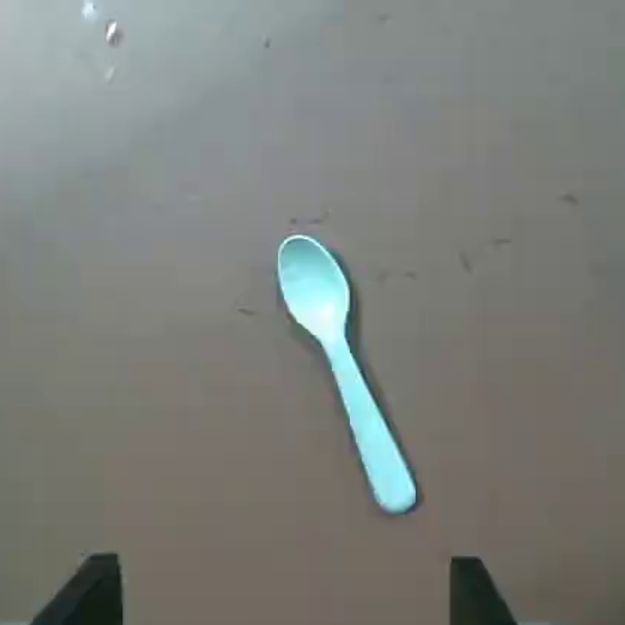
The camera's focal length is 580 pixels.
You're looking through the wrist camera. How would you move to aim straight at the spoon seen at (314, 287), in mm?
4mm to the right, 75mm up
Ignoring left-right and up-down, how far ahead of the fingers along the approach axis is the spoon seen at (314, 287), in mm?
145mm
